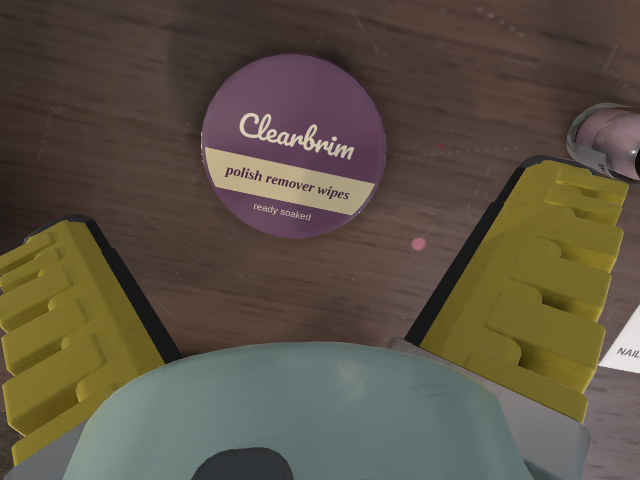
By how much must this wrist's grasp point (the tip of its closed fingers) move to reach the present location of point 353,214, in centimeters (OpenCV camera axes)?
(1.7, -0.7, 3.8)

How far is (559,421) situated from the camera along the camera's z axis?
0.166 feet

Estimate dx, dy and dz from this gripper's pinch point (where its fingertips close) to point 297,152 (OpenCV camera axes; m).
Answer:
(-0.004, -0.028, 0.027)

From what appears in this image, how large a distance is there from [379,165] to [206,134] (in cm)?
6.3

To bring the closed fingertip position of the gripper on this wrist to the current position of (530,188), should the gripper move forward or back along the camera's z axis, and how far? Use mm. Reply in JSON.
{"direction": "back", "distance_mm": 27}

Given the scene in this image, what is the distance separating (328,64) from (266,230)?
0.065m

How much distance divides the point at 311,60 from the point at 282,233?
0.210 feet

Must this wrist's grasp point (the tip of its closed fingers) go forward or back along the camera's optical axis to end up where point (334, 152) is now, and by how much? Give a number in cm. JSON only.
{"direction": "forward", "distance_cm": 2.7}

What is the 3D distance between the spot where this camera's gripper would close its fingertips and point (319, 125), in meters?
0.044

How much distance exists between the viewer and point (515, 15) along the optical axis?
0.148m

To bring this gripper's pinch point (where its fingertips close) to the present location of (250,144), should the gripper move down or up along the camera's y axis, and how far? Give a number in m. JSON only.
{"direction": "up", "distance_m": 0.031}

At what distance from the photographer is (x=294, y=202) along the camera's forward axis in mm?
154

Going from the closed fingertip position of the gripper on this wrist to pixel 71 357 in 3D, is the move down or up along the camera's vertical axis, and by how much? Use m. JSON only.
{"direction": "down", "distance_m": 0.024}

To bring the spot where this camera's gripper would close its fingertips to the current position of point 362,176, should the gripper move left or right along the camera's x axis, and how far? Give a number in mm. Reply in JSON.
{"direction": "right", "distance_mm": 20}

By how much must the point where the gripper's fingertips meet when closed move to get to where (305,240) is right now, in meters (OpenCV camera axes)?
(-0.003, 0.004, 0.069)

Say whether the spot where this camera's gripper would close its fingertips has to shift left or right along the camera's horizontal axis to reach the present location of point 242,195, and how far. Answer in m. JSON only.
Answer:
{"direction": "left", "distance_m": 0.025}

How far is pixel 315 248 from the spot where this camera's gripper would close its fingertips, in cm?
7.1

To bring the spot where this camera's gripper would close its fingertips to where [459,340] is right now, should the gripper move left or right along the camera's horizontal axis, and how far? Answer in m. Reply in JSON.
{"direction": "right", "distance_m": 0.026}

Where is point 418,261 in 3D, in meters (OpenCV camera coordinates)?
(0.047, 0.010, 0.192)

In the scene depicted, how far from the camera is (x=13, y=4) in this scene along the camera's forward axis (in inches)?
5.80
